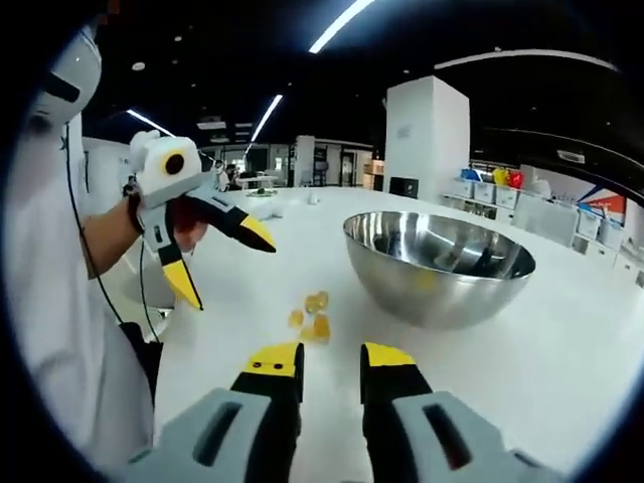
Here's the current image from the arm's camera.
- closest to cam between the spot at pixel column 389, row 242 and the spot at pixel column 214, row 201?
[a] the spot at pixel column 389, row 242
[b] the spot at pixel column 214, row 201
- [b] the spot at pixel column 214, row 201
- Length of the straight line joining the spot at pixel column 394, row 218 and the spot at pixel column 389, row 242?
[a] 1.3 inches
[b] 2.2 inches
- [a] 1.3 inches
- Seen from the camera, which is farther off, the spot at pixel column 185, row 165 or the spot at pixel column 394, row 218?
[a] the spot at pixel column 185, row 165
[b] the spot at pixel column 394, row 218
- [b] the spot at pixel column 394, row 218
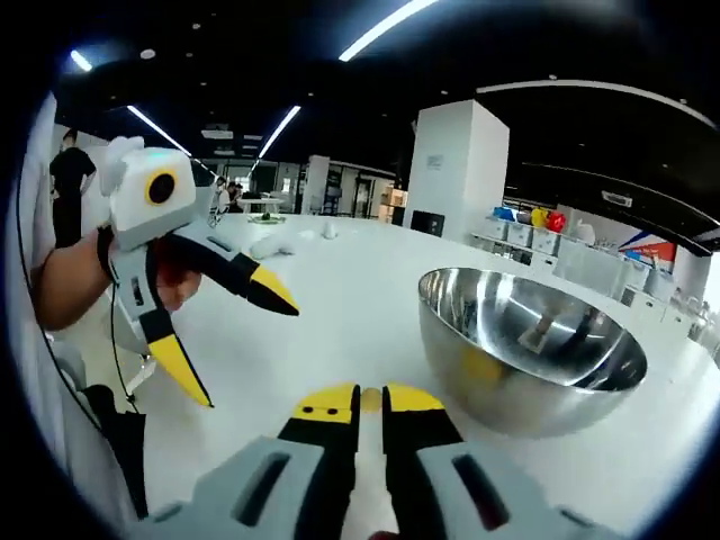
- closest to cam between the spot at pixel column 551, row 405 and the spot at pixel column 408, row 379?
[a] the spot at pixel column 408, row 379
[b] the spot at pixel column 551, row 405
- [b] the spot at pixel column 551, row 405
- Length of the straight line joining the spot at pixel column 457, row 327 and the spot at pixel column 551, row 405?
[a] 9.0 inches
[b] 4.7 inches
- [b] 4.7 inches
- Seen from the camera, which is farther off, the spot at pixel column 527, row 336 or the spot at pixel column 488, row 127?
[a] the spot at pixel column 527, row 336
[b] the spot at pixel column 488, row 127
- [b] the spot at pixel column 488, row 127
